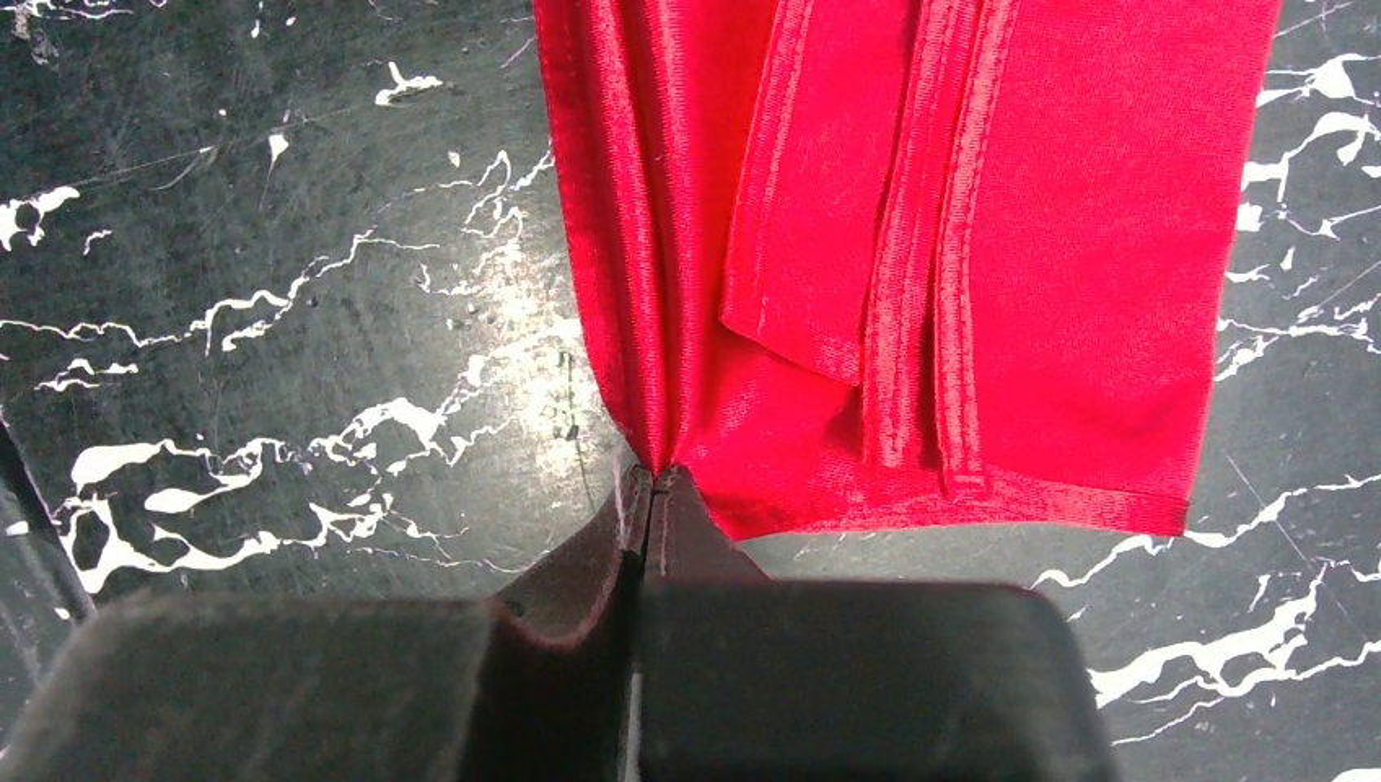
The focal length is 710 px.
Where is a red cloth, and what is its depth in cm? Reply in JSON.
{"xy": [899, 191], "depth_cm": 16.4}
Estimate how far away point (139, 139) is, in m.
0.169
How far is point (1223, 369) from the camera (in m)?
0.177
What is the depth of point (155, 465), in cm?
18.7
